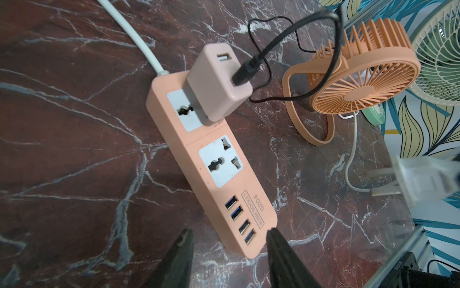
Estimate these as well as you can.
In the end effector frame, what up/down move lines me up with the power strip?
2.0 centimetres up
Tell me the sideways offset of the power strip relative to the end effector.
1.7 centimetres left
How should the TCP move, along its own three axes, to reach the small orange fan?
18.5 centimetres right, then 7.5 centimetres up, then 15.6 centimetres forward
